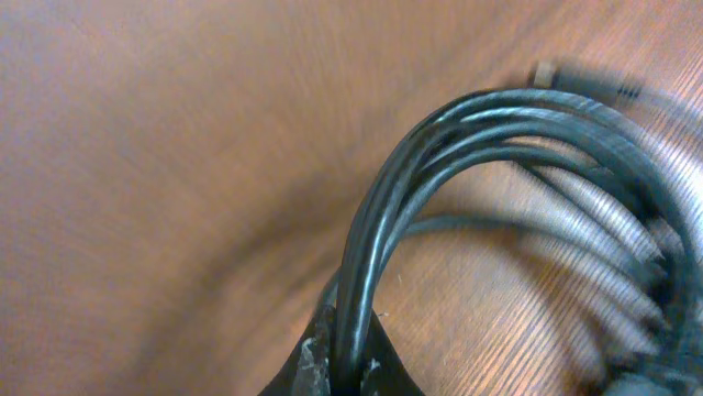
Is the surface at (367,248) out past 40 mm from the camera? -> Yep
Is the surface at (394,193) out past 60 mm from the camera? -> Yep
Is the surface at (55,318) out past 70 mm from the camera? -> Yep
Is the surface at (332,263) out past 300 mm from the camera? -> Nope
